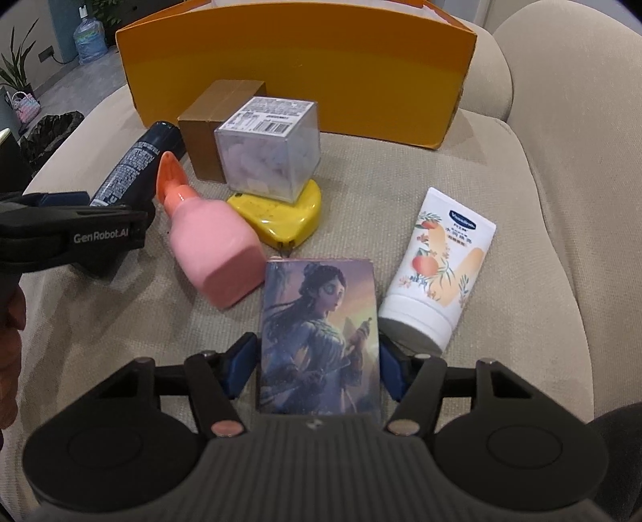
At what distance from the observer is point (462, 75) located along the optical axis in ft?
0.55

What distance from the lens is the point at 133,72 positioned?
0.18 meters

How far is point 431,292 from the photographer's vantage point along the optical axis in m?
0.14

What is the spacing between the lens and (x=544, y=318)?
0.574 feet

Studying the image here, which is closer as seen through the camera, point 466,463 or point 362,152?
point 466,463

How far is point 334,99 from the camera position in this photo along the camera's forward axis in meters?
0.21

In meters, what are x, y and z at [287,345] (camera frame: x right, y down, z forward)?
(-0.012, 0.029, 0.113)

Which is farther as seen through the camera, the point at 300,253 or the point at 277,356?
the point at 300,253

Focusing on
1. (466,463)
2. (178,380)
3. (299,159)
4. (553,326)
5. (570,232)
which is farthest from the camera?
(570,232)

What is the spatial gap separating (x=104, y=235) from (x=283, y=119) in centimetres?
10.9

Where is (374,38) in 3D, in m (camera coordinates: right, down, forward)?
(0.038, -0.158, 0.157)

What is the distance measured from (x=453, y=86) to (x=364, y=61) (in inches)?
2.72

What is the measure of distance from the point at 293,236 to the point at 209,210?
0.05 metres

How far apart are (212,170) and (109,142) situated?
167mm

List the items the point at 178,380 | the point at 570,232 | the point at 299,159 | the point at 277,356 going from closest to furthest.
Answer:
the point at 178,380 → the point at 277,356 → the point at 299,159 → the point at 570,232

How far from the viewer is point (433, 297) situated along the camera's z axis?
144 millimetres

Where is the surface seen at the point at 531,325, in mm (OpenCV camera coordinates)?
(149, 39, 169)

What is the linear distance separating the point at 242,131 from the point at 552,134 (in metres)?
0.35

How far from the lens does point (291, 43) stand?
0.546 ft

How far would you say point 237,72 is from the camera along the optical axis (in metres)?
0.19

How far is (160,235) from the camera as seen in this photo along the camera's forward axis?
0.600ft

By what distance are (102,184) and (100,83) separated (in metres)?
1.81

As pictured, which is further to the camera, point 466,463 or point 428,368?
point 428,368
